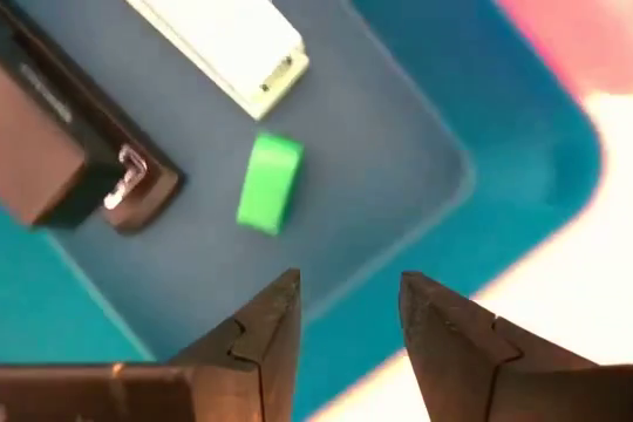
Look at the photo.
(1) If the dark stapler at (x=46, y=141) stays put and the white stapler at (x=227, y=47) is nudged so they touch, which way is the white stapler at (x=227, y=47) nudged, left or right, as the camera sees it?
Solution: left
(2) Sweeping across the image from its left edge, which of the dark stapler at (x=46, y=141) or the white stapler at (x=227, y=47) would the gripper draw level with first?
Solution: the dark stapler
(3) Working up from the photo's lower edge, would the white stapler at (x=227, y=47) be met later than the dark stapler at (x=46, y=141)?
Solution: yes
